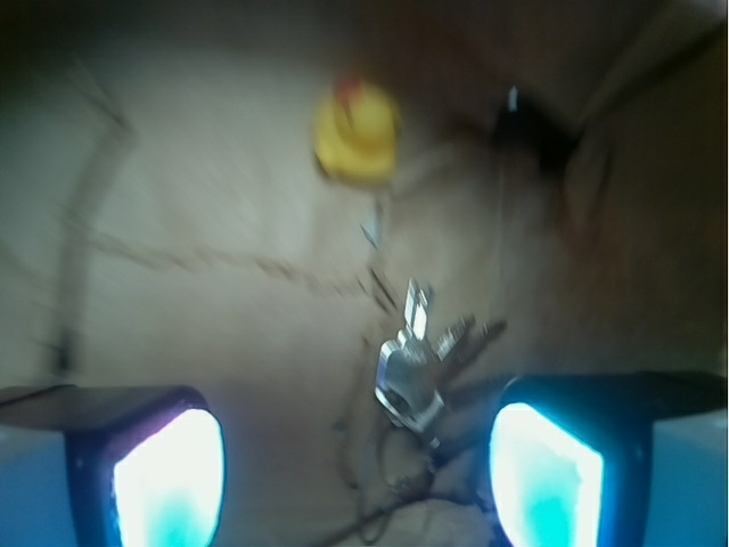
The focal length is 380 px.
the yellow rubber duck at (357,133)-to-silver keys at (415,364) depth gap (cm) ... 2.4
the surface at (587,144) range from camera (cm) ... 10.3
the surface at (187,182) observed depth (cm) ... 12.8
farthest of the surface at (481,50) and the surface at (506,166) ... surface at (506,166)
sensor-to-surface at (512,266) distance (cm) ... 15.1
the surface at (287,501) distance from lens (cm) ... 13.5
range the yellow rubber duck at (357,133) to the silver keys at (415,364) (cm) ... 8.7
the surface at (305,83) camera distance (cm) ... 13.6
